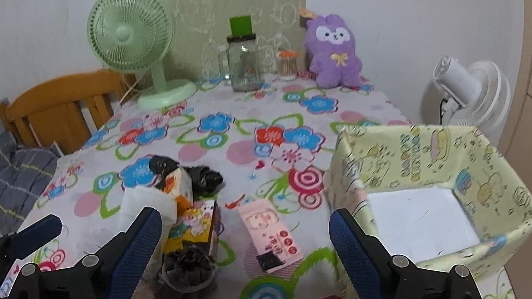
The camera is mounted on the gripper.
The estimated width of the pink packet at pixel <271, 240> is 4 centimeters.
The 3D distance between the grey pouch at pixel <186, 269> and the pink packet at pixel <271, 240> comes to 10 centimeters.
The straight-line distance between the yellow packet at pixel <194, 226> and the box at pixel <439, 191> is 30 centimeters.
